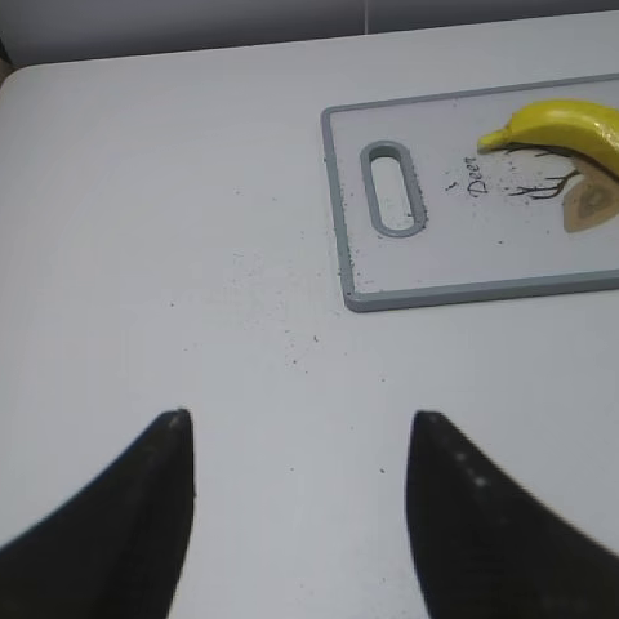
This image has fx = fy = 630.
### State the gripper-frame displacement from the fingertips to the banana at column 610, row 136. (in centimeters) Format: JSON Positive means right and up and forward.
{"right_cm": 22.8, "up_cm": 1.6, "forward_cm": 37.1}

